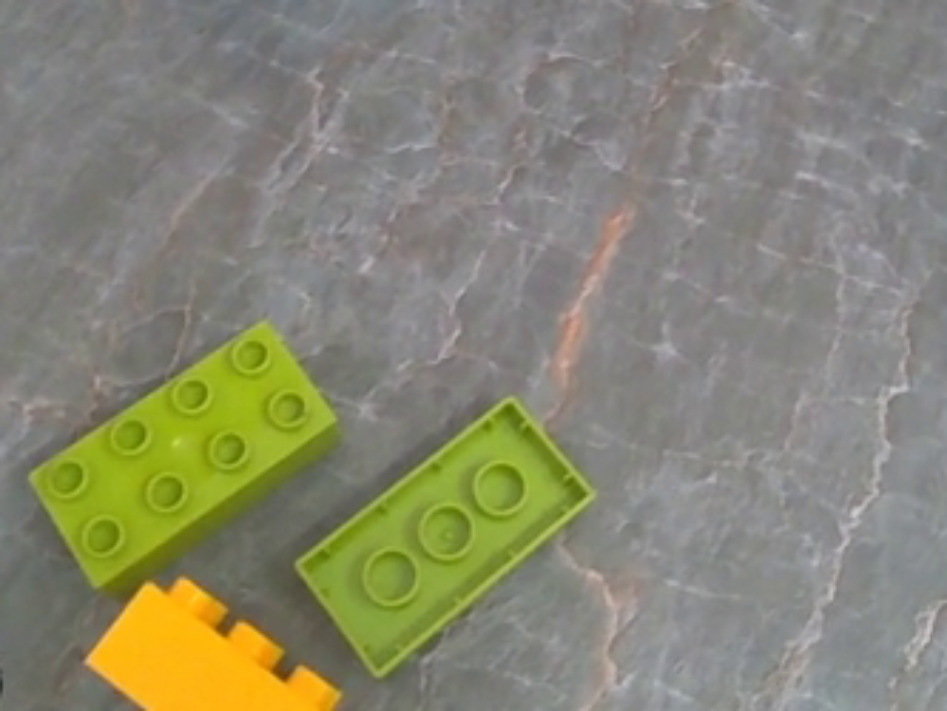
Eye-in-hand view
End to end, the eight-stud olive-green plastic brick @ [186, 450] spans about 0.063 m.
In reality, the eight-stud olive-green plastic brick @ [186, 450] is 0.033 m wide.
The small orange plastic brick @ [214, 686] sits 0.223 m from the camera.
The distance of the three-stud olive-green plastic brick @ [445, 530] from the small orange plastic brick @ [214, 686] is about 0.062 m.
